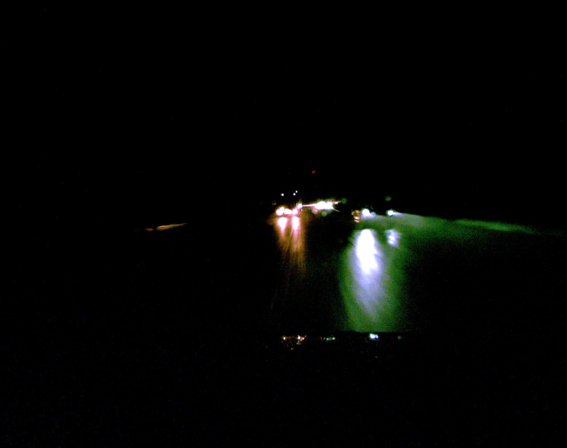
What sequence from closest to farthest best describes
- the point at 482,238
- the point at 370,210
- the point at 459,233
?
the point at 482,238
the point at 459,233
the point at 370,210

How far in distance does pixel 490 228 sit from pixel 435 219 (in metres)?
4.53

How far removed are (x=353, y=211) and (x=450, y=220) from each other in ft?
25.4

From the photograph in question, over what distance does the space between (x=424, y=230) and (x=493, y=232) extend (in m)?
4.18

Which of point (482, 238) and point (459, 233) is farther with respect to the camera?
point (459, 233)

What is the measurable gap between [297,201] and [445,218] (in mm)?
25478

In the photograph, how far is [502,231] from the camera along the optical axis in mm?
9559

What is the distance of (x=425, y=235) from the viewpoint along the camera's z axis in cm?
1211

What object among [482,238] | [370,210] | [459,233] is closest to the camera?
[482,238]

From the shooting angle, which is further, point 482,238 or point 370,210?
point 370,210

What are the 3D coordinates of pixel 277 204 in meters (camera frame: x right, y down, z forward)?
(-1.08, -4.21, 52.34)

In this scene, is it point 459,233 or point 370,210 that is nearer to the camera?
point 459,233

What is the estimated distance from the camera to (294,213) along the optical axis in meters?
37.6

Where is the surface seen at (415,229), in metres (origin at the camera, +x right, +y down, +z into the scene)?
(8.35, 0.38, 15.04)

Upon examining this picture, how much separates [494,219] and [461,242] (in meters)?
1.94

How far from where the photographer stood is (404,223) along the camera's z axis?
62.4 ft

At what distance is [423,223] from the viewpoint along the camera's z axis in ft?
52.4

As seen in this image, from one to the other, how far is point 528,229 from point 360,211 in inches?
455

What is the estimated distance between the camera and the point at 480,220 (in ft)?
35.4

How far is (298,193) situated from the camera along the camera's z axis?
41124 mm

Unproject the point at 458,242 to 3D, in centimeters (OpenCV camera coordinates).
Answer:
(709, 77, 957)

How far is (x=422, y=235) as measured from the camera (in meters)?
12.1

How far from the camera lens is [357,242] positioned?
1075cm
